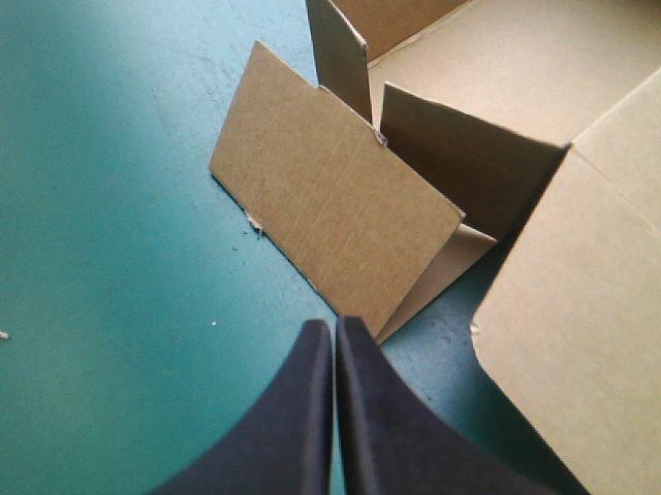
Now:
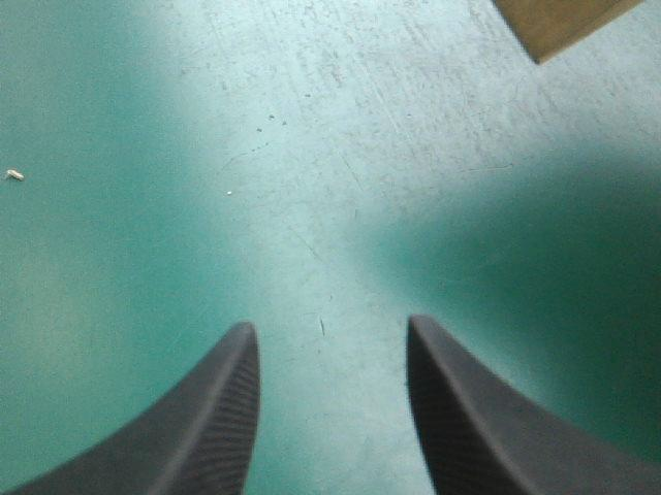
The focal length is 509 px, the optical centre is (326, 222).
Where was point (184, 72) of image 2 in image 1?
[154, 197]
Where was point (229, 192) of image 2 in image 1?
[214, 323]
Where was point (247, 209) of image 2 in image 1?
[233, 340]
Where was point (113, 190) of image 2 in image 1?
[99, 337]
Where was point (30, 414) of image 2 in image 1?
out of view
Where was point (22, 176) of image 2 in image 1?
[7, 336]
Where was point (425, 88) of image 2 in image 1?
hidden
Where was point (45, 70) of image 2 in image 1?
[17, 214]
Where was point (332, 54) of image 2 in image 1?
hidden
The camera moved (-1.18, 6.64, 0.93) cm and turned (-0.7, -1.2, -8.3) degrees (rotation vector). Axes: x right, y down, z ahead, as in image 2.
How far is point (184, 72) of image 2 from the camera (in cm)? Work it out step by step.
Match in image 1: (154, 197)
Lens distortion: small
Corrected for the turn = (154, 197) rotated by (0.7, 1.2, 8.3) degrees = (171, 167)
Disparity in y = 167 - 72 = 95 px
Pixels from centre = 167 - 222 = -55 px
Depth = (focal length * move down - pixels from centre * move ahead) / disparity = (509 * 6.64 - (-55) * 0.93) / 95 = (3379.76 - (-51.15)) / 95 = 3430.91 / 95 = 36.1 cm
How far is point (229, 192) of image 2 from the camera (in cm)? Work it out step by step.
Match in image 1: (214, 323)
Lens distortion: small
Corrected for the turn = (214, 323) rotated by (0.7, 1.2, 8.3) degrees = (212, 300)
Disparity in y = 300 - 192 = 108 px
Pixels from centre = 300 - 222 = 78 px
Depth = (focal length * move down - pixels from centre * move ahead) / disparity = (509 * 6.64 - 78 * 0.93) / 108 = (3379.76 - 72.54) / 108 = 3307.22 / 108 = 30.6 cm
